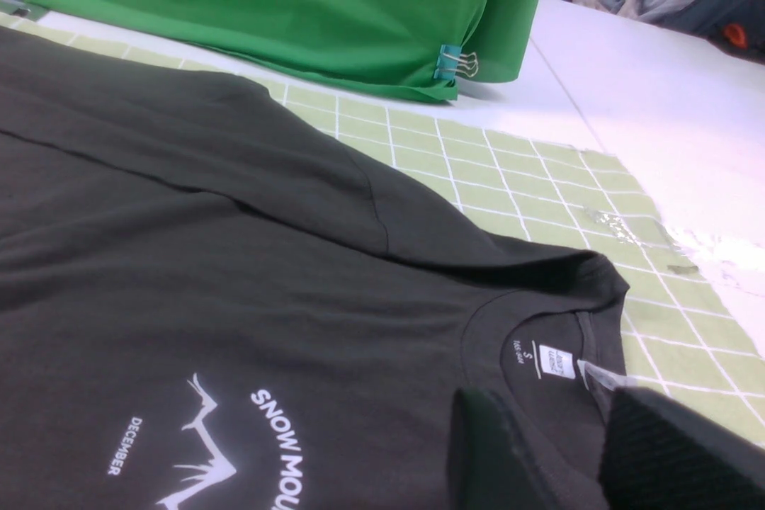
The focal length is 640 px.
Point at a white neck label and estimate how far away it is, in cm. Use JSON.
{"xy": [556, 360], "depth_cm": 36.8}
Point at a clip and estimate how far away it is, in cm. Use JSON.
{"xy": [450, 63], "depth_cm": 64.4}
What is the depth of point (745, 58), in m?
1.22
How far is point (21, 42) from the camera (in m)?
0.52
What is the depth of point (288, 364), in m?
0.32
